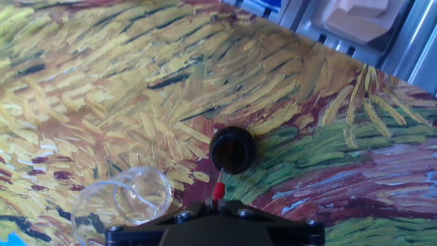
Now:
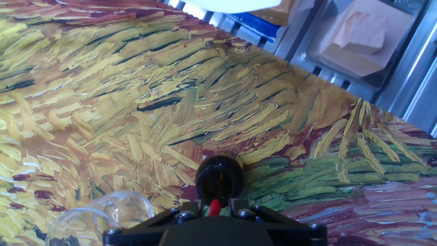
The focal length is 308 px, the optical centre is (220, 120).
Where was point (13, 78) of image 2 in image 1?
[24, 63]
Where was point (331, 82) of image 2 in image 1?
[336, 49]
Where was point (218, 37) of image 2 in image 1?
[223, 11]
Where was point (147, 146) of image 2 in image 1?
[160, 123]
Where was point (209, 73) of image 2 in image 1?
[216, 47]
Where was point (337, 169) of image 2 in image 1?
[345, 135]
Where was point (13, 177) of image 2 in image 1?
[32, 160]
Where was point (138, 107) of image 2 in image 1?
[148, 85]
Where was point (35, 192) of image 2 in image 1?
[55, 173]
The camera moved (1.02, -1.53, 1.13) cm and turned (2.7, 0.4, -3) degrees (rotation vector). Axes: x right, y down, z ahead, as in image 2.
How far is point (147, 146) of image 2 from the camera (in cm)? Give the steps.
In image 1: (160, 123)
Lens distortion: small
Corrected for the turn = (160, 123) rotated by (-2.7, -0.4, 3) degrees = (157, 134)
Shift in y = 134 - 146 = -12 px
Pixels from centre = 134 - 120 = 14 px
Depth = (focal length × move down - pixels from centre × move ahead) / shift = (308 × (-1.53) - 14 × 1.13) / (-12) = (-471.24 - 15.82) / (-12) = -487.06 / (-12) = 40.6 cm
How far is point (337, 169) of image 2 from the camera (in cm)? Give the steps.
In image 1: (345, 135)
Lens distortion: small
Corrected for the turn = (345, 135) rotated by (-2.7, -0.4, 3) degrees = (342, 156)
Shift in y = 156 - 169 = -13 px
Pixels from centre = 156 - 120 = 36 px
Depth = (focal length × move down - pixels from centre × move ahead) / shift = (308 × (-1.53) - 36 × 1.13) / (-13) = (-471.24 - 40.68) / (-13) = -511.92 / (-13) = 39.4 cm
